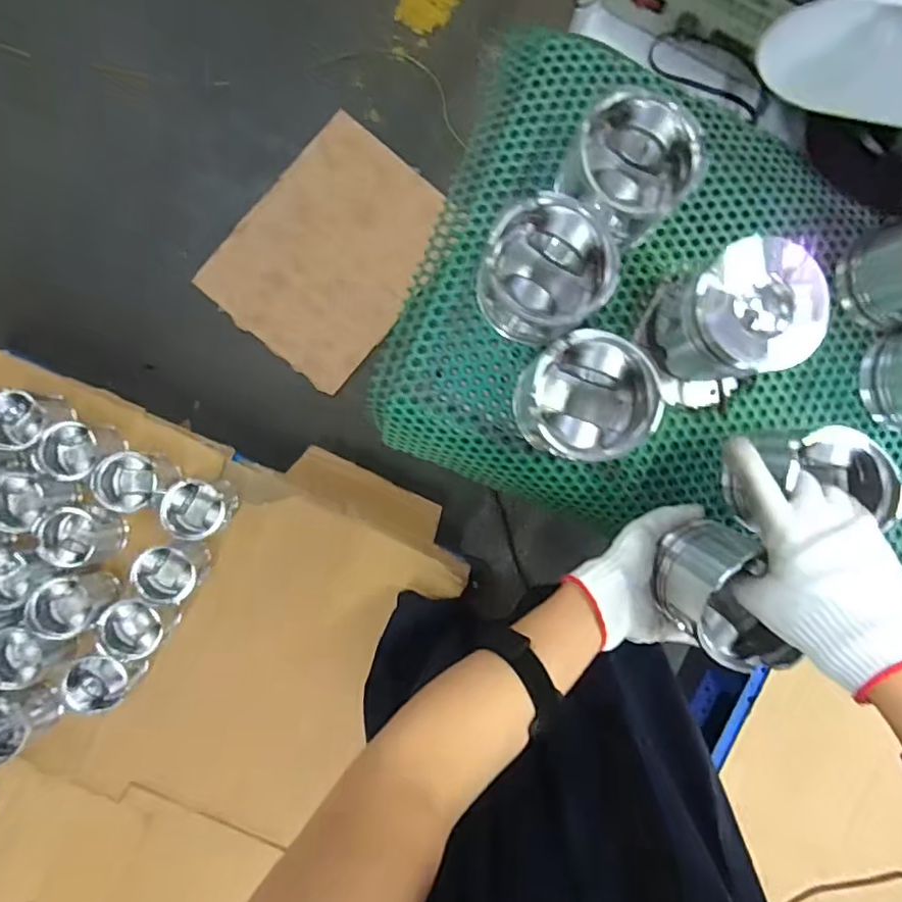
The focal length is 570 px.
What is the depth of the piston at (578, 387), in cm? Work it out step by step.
Edge pixels: (511, 404), (664, 404)
Physical size ~ 12.0 cm
Apparent size = 664 - 511 = 153 px
Depth = focal length * physical size / apparent size = 570 * 12.0 / 153 = 44.7 cm
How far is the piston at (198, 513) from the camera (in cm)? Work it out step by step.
Edge pixels: (158, 505), (237, 505)
Physical size ~ 12.8 cm
Apparent size = 237 - 158 = 79 px
Depth = focal length * physical size / apparent size = 570 * 12.8 / 79 = 92.4 cm
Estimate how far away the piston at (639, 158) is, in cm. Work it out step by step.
Edge pixels: (680, 106), (590, 208)
Physical size ~ 10.5 cm
Apparent size = sqrt((680 - 590)**2 + (208 - 106)**2) = 136 px
Depth = focal length * physical size / apparent size = 570 * 10.5 / 136 = 44.0 cm
